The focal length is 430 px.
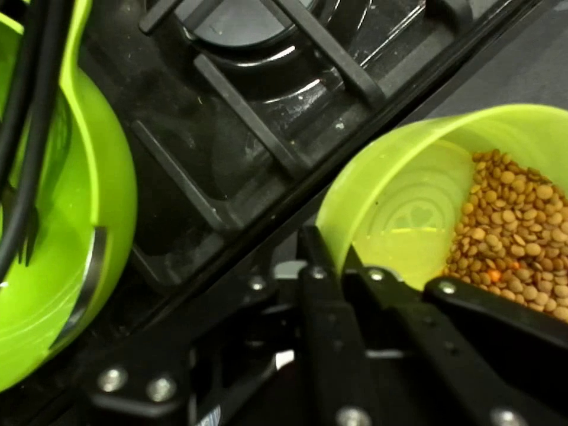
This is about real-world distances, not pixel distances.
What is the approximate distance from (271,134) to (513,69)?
19.4cm

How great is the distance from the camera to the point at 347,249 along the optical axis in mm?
146

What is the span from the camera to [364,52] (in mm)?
310

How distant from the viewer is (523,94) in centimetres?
32.8

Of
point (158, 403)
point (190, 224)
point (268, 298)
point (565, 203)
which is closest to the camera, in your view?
point (158, 403)

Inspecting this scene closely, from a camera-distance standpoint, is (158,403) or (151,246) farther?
(151,246)

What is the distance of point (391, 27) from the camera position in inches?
11.98

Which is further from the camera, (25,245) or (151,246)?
(151,246)

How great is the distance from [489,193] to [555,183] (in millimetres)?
25

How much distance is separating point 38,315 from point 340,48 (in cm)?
22.6

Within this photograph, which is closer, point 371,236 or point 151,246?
point 371,236

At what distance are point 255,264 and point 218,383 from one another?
214 mm

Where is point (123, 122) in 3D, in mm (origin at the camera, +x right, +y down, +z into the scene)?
(-133, -75, 349)

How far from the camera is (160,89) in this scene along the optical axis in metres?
0.34

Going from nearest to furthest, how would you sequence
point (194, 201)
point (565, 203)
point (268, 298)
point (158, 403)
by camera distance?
point (158, 403)
point (268, 298)
point (565, 203)
point (194, 201)

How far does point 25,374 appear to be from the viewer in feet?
0.62

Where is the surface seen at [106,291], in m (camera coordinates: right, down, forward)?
(-0.089, 0.039, 0.211)

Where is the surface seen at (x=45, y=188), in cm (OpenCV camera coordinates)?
(-15.8, -1.6, 27.6)

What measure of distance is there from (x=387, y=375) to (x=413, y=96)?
0.742ft

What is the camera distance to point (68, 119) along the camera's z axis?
10.26 inches

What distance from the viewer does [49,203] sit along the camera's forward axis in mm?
276

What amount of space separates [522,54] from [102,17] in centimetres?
32.4

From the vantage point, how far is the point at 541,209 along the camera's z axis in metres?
0.20
